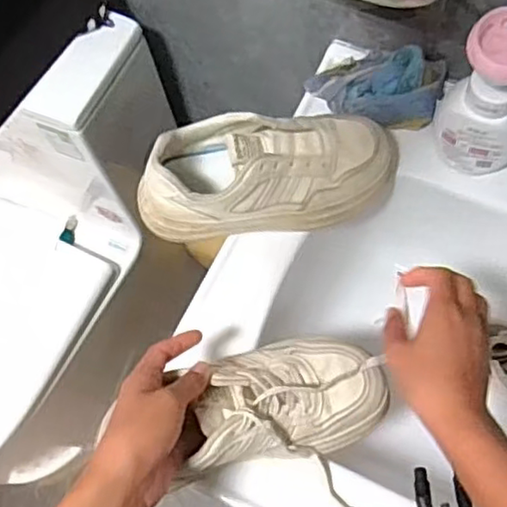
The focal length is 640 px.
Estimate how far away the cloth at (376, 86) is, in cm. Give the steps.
Endpoints: (308, 81), (434, 114)
Actual span: about 13.1 cm
Span in pixels = sqrt((434 - 308)^2 + (114 - 81)^2) = 130 px
Depth = focal length * actual span / span in pixels = 640 * 13.1 / 130 = 64.5 cm
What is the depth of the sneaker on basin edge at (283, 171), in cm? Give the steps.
Endpoints: (138, 187), (398, 158)
Actual span: about 24.4 cm
Span in pixels = sqrt((398 - 138)^2 + (187 - 158)^2) = 262 px
Depth = focal length * actual span / span in pixels = 640 * 24.4 / 262 = 59.6 cm
